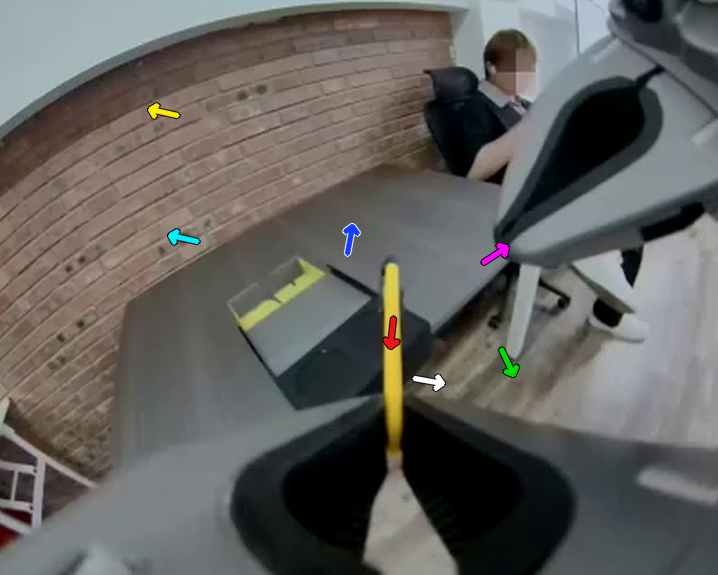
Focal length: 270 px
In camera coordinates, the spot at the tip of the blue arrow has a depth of 77.4 centimeters.
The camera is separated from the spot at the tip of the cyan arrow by 82.0 centimeters.
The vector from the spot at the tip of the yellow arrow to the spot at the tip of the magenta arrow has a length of 99.7 centimeters.
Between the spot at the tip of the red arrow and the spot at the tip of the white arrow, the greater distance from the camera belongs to the spot at the tip of the white arrow.
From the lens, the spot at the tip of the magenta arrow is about 11.4 centimeters away.
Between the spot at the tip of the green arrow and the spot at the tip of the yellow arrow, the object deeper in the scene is the spot at the tip of the green arrow.
